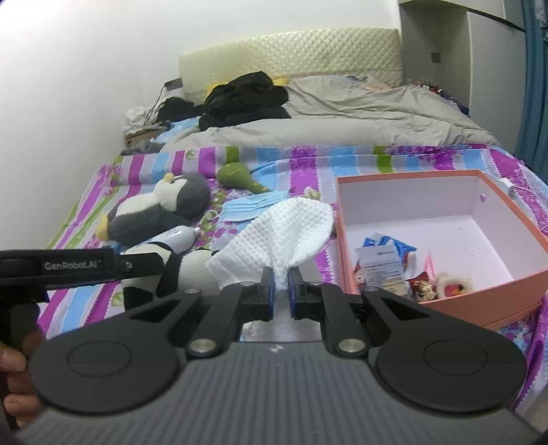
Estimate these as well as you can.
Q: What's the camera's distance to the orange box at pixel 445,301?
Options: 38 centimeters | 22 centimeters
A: 22 centimeters
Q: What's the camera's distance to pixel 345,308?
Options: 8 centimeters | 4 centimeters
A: 8 centimeters
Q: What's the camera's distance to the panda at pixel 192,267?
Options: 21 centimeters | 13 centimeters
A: 21 centimeters
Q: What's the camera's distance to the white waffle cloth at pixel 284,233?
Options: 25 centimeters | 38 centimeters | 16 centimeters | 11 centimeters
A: 16 centimeters
